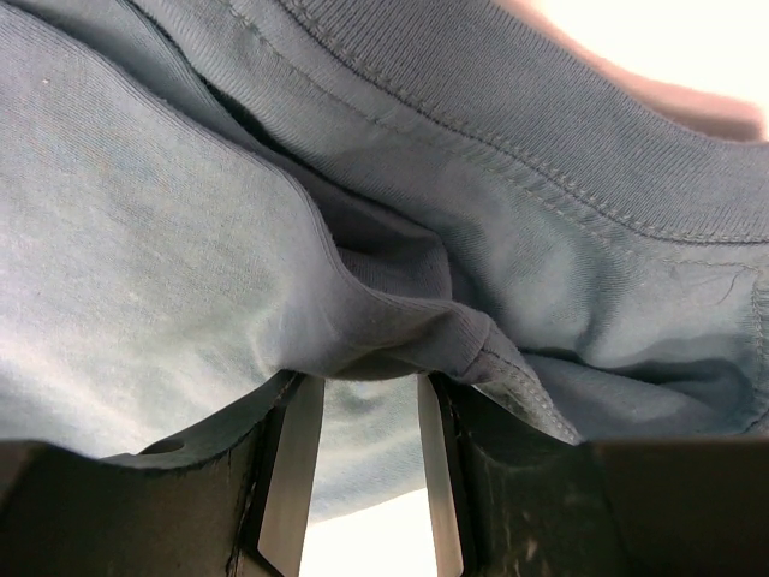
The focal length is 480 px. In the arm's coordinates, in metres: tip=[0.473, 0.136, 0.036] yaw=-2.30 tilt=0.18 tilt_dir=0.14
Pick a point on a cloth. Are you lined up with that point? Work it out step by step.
Cloth: at (375, 191)
Where the gripper would land: (370, 353)
Error right in the image ≈ 0.002 m
Error up in the image ≈ 0.056 m
Image right, in the arm's axes = (cos(yaw), sin(yaw)) = (cos(-2.30), sin(-2.30)) = (-0.666, -0.746)
Image up, in the arm's axes = (-sin(yaw), cos(yaw)) = (0.746, -0.666)
Move = error right · image right + error up · image up = 0.002 · (-0.666, -0.746) + 0.056 · (0.746, -0.666) = (0.040, -0.039) m
Goal = tip + move = (0.473, 0.136) + (0.040, -0.039) = (0.513, 0.097) m
Distance to move = √(0.040² + (-0.039)²) = 0.056 m
Lined up (within 0.02 m)? 0.056 ≥ 0.02, so no
